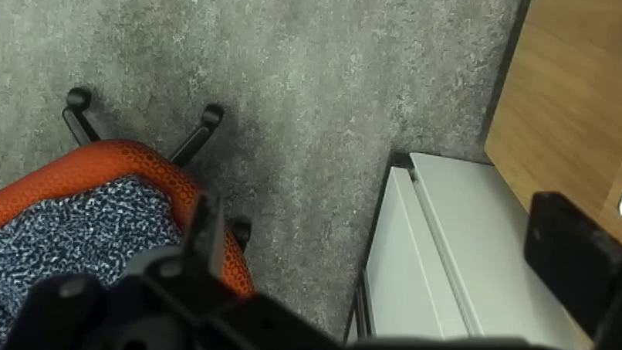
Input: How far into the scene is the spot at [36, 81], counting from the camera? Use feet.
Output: 4.8 feet.
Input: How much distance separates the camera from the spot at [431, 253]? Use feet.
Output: 3.4 feet.
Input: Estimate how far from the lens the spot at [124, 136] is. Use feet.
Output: 5.0 feet.
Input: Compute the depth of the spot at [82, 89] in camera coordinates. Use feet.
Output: 4.8 feet.
